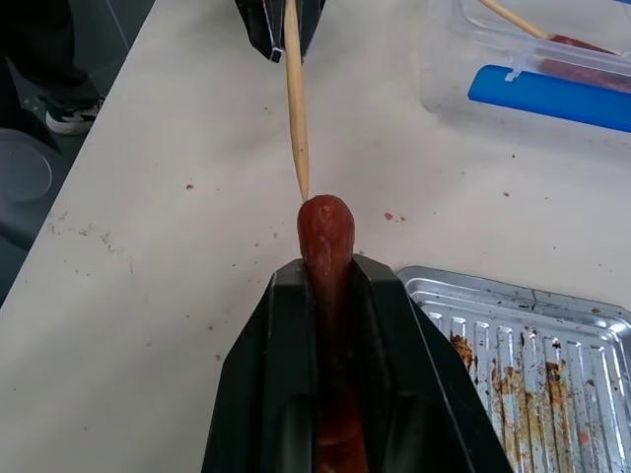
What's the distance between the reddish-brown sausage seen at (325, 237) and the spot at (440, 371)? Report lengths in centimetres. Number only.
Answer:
3.6
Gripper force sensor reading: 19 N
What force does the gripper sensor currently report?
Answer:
The gripper sensor reports a force of 19 N.
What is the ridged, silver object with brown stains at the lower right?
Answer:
A metal tray
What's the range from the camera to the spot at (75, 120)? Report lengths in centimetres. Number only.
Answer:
104.7
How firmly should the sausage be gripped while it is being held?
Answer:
Gently, to avoid crushing it
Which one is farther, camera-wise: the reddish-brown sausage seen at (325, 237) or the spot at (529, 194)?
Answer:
spot at (529, 194)
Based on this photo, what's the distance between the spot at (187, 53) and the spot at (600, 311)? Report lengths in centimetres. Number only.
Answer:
27.9
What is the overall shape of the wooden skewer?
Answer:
Long, thin and straight
